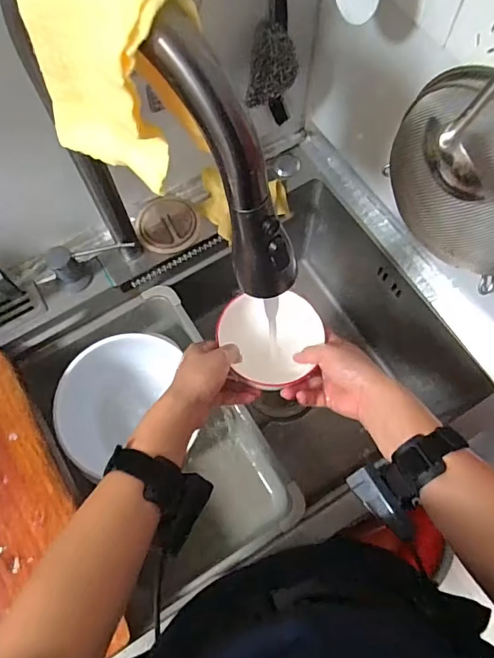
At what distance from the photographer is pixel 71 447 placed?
57.8 cm

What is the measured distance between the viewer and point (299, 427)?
66.1 centimetres

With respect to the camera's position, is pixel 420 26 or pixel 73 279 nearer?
pixel 420 26

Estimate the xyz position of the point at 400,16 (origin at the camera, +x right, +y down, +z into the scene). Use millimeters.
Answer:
(134, -272, 401)

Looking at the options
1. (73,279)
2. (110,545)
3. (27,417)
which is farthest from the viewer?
(73,279)

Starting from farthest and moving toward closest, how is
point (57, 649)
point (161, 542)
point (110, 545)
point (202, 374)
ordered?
point (202, 374)
point (161, 542)
point (110, 545)
point (57, 649)

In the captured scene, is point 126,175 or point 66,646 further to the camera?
point 126,175

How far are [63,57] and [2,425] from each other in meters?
0.389

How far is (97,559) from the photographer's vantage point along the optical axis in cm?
29.9

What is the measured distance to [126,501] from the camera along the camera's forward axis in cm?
33.3

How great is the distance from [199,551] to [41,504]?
0.695 ft

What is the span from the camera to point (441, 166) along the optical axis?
32.7 cm

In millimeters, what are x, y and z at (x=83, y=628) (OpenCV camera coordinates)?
(-98, 179, 276)

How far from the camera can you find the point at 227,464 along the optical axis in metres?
0.607

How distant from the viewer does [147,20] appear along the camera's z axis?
207 mm

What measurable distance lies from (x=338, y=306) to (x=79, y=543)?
0.560 meters

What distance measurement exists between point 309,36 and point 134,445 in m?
0.480

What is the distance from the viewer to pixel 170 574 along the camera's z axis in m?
0.568

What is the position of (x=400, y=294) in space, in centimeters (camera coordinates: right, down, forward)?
(19.8, -4.5, 59.6)

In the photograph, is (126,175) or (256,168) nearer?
(256,168)

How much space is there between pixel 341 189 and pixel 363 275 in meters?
0.125

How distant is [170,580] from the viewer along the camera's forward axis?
0.566 m

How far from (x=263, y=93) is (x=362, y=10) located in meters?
0.150
